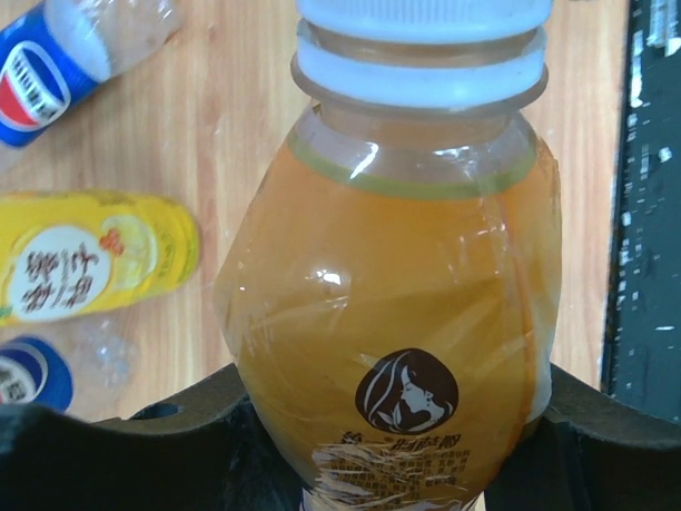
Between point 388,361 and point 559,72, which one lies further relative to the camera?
point 559,72

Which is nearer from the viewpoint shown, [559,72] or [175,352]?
[559,72]

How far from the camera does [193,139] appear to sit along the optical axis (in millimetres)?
343

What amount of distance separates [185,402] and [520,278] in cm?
5.6

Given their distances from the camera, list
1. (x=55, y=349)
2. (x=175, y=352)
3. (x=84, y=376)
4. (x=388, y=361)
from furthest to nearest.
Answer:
(x=175, y=352) → (x=84, y=376) → (x=55, y=349) → (x=388, y=361)

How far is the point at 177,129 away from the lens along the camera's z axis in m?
0.346

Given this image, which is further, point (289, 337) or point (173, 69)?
point (173, 69)

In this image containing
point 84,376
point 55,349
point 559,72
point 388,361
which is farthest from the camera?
point 84,376

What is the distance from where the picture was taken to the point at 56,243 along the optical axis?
24.1 centimetres

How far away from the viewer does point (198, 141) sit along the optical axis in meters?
0.342

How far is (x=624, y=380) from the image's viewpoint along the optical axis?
0.916ft

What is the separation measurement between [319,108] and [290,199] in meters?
0.013

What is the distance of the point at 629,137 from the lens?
0.875 ft

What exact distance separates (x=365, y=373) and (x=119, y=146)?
349 millimetres

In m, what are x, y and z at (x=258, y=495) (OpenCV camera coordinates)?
(-0.013, 0.038, 0.077)

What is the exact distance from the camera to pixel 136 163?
357 mm

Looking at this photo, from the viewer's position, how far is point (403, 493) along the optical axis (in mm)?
77

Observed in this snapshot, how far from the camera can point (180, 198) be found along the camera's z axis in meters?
0.350

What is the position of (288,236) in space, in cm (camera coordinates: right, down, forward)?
(-0.7, -0.2, 6.4)

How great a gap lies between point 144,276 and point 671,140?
32.1cm

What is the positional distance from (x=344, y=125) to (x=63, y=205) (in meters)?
0.241

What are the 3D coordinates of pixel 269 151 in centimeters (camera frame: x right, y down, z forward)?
(-4.6, -6.9, 32.9)

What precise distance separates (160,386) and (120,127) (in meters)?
0.188
